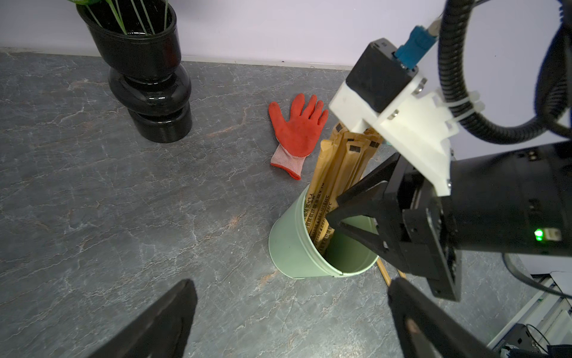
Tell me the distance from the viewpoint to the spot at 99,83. 366 mm
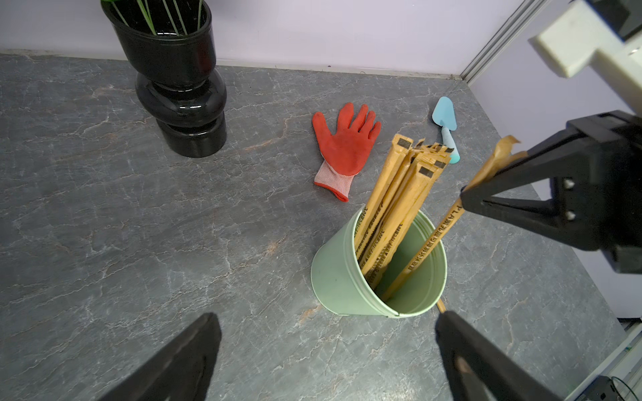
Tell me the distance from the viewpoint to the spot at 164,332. 261 mm
